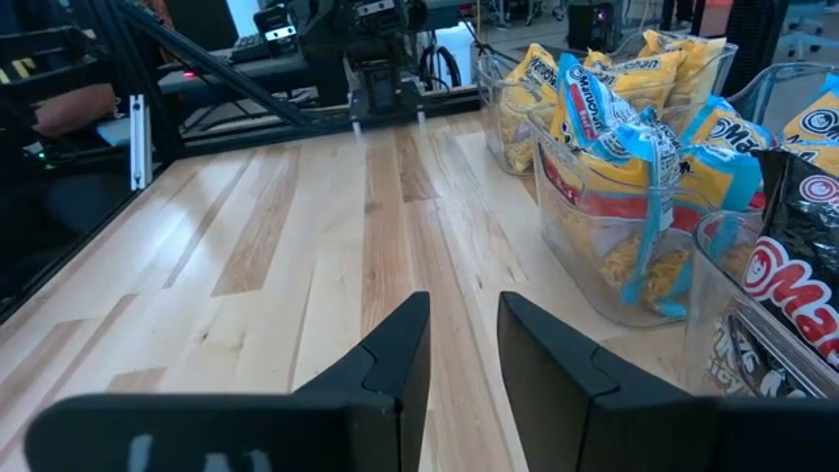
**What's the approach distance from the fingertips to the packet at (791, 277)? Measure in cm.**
2.2 cm

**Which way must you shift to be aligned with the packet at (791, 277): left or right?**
right

